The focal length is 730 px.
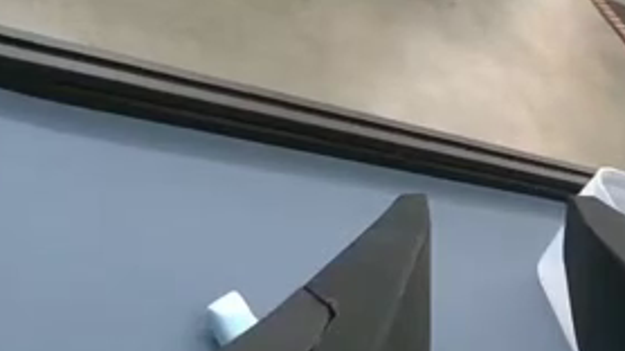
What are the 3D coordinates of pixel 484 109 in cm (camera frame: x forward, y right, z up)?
(241.9, 58.5, 22.4)

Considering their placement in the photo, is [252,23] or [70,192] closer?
[70,192]

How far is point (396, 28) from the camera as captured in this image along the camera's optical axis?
8.322ft

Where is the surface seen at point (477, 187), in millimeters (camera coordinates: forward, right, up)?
(418, 96, -7)

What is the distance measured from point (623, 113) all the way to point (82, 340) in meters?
3.046

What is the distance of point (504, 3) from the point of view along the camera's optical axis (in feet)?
10.504

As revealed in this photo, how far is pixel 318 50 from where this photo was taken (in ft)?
7.145

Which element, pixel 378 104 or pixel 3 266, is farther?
pixel 378 104

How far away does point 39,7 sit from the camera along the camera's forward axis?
1.738m

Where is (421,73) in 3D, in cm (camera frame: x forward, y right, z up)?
(239.1, 36.5, 34.1)

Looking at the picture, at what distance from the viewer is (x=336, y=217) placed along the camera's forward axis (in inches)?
13.80

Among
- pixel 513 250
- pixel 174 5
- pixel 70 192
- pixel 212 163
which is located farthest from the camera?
pixel 174 5

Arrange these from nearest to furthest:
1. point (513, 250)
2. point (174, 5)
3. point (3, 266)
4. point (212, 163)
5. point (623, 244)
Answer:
point (623, 244)
point (3, 266)
point (212, 163)
point (513, 250)
point (174, 5)

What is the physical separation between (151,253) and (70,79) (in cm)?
8.7

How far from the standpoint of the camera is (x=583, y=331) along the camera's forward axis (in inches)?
3.67

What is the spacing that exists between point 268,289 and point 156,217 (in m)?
0.053

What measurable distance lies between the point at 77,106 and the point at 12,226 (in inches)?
2.79

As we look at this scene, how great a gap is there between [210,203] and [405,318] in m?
0.254

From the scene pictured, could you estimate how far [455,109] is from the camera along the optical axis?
232.9cm

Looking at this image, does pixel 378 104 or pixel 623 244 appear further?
pixel 378 104

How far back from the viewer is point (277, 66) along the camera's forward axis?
6.622 feet

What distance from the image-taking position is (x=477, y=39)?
278.9cm

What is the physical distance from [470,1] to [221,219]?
2.912m
